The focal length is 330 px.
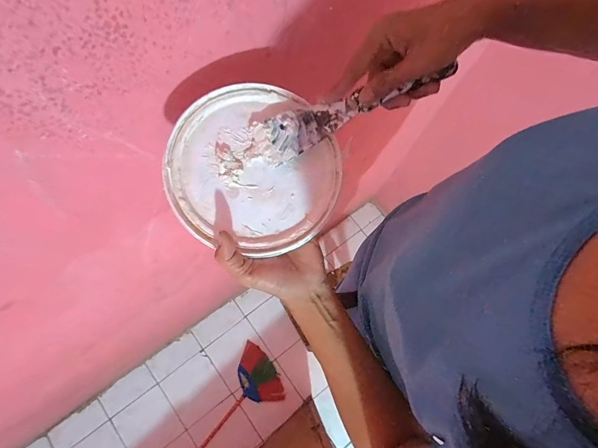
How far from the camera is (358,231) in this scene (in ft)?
7.309

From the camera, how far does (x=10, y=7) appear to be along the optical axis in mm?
227

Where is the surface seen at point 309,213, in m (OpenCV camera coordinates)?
(0.011, -0.011, 0.346)

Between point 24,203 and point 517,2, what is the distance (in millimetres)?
552

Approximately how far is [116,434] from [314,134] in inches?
90.06

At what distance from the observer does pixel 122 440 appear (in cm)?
188.6

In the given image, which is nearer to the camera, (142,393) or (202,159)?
(202,159)

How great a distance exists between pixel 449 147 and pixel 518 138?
4.872ft

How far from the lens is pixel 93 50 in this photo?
28.8 cm

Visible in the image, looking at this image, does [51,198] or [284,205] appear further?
[51,198]

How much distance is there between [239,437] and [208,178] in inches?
81.09

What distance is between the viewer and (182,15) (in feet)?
1.023

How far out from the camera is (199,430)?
6.347 feet

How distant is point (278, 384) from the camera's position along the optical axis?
2026mm

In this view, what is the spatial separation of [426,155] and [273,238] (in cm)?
158.0

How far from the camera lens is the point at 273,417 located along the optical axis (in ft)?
6.460

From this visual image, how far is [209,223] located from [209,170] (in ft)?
0.178

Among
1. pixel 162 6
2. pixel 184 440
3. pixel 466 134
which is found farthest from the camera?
pixel 184 440

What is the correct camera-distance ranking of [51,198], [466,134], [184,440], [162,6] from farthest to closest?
[184,440]
[466,134]
[51,198]
[162,6]

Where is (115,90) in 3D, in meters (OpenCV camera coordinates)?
(-0.183, -0.134, 0.331)

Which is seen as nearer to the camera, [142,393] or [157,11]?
[157,11]

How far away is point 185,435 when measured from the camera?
191.5cm

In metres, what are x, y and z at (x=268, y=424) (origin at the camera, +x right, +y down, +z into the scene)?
(-0.177, 1.183, 1.958)
